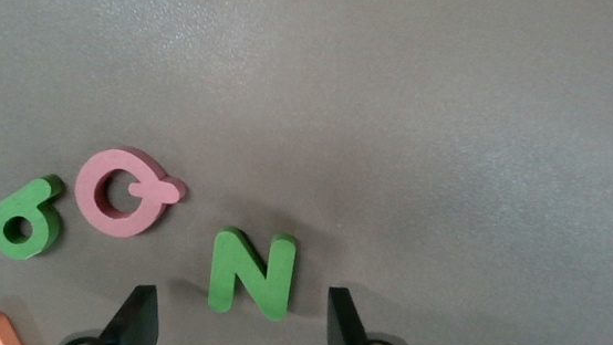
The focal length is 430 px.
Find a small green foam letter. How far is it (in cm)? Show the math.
Position in the image: (236, 260)
Edge pixels: (212, 267), (291, 278)
Size in the image = √((291 - 212)² + (278 - 267)²) = 80 px
Actual size ≈ 2.9 cm
Distance = focal length · actual size / size in the image = 430 · 2.9 / 80 = 15.6 cm
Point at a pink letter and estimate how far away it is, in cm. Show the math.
Position in the image: (159, 190)
Edge pixels: (91, 157), (154, 221)
Size in the image = √((154 - 91)² + (221 - 157)²) = 90 px
Actual size ≈ 3.3 cm
Distance = focal length · actual size / size in the image = 430 · 3.3 / 90 = 15.8 cm
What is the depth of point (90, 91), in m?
0.16
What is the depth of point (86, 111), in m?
0.16
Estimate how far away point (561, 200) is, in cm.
15.3
